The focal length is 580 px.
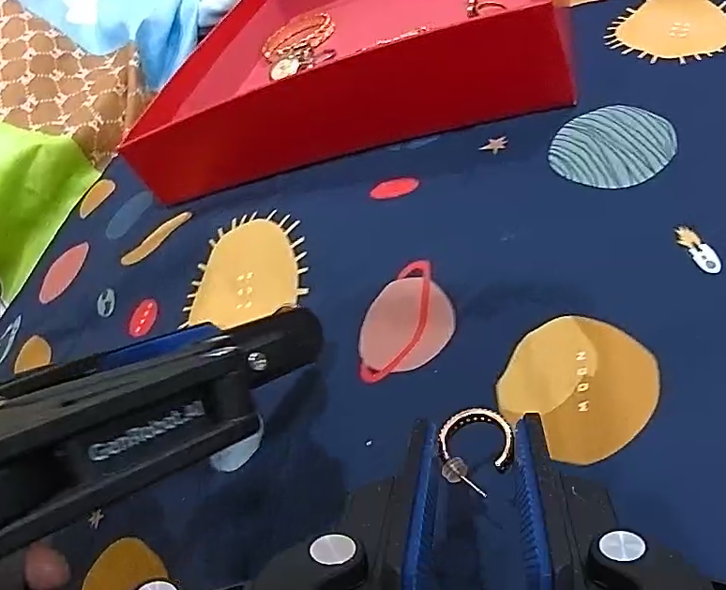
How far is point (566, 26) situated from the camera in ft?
0.742

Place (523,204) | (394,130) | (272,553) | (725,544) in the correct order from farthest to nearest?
(394,130) → (523,204) → (272,553) → (725,544)

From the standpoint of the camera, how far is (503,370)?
0.167 meters

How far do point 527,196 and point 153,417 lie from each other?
15.1cm

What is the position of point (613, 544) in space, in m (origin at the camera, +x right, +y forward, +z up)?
(0.034, 0.072, -0.036)

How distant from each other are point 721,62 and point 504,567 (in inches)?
8.70

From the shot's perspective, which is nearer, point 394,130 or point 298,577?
point 298,577

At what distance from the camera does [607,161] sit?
0.198 m

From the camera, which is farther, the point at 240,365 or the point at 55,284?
the point at 55,284

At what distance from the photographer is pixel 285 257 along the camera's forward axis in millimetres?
238

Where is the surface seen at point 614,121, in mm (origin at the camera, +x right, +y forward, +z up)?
(97, 206, 69)

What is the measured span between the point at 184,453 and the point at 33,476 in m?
0.033

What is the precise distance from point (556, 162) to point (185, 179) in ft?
0.657

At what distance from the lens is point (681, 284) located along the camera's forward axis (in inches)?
6.07

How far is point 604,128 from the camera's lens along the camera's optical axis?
0.680ft

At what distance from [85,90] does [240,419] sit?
1.588 ft

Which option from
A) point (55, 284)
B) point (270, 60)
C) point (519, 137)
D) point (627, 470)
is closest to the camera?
point (627, 470)

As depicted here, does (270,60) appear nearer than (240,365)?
No

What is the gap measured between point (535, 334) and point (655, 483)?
0.195 feet

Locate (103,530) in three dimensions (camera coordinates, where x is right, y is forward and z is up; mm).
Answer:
(-108, 204, -92)

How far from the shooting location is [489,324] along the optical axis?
179 millimetres

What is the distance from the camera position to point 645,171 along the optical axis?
0.187 meters

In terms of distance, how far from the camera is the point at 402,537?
0.082 meters
